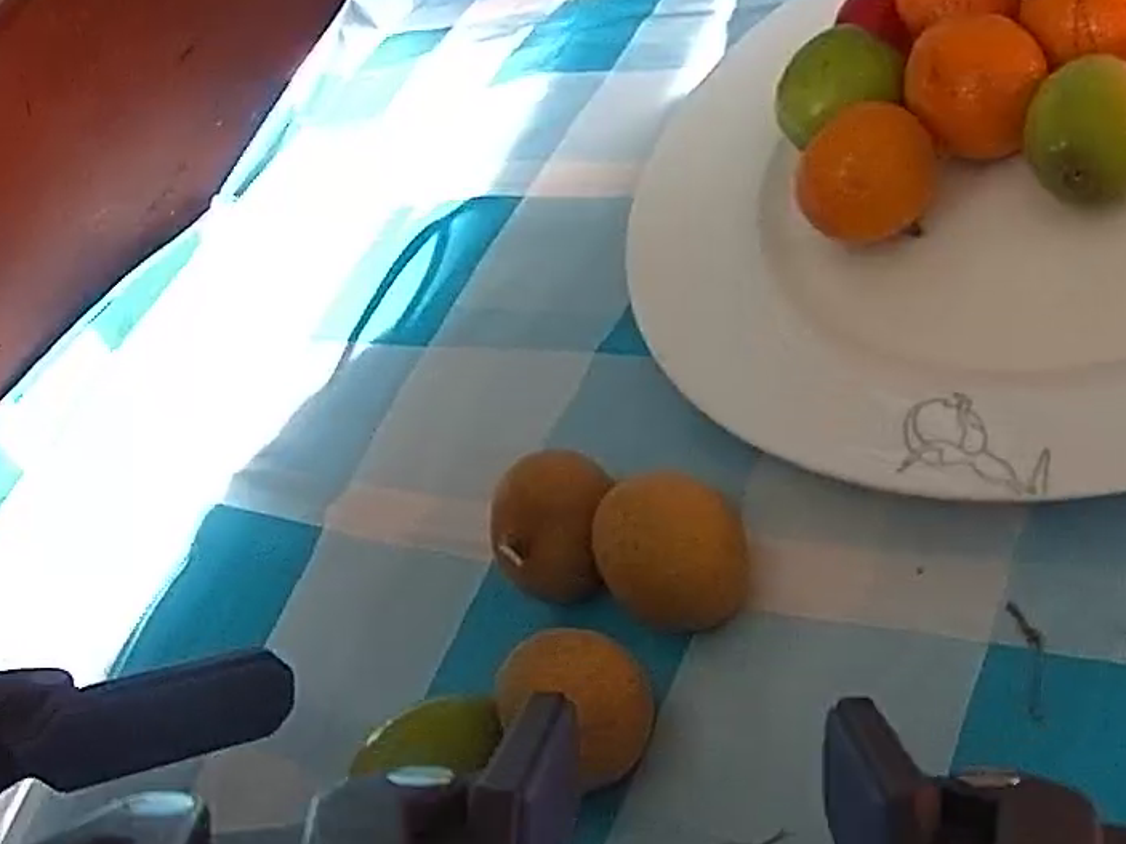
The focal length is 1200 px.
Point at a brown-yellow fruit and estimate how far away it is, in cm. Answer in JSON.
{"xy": [667, 542], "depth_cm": 21.2}
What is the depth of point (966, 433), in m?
0.206
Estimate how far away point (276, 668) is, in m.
0.224
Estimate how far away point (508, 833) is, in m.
0.096
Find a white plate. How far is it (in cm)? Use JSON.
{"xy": [1040, 346], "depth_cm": 21.9}
